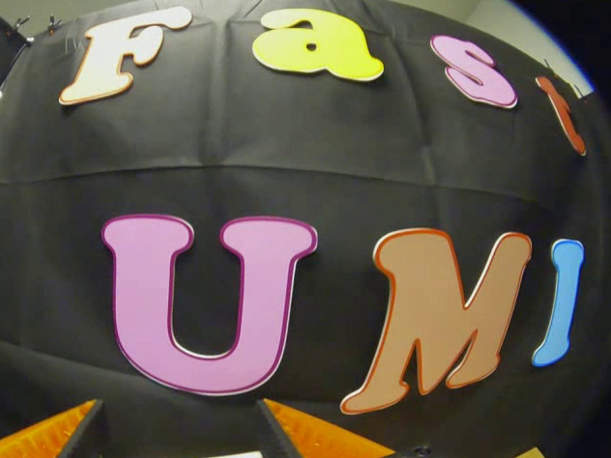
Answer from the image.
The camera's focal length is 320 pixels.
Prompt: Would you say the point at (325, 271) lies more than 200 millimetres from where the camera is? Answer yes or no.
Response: yes

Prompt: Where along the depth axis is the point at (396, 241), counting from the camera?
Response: 360 millimetres

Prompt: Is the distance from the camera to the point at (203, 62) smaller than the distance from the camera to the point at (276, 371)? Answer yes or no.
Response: no

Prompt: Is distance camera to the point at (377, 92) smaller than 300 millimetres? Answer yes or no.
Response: no

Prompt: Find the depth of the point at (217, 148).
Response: 411 millimetres

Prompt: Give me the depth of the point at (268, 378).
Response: 372 millimetres

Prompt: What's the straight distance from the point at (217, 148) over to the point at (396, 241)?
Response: 277 millimetres

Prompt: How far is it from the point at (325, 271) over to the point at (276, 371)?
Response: 164 millimetres

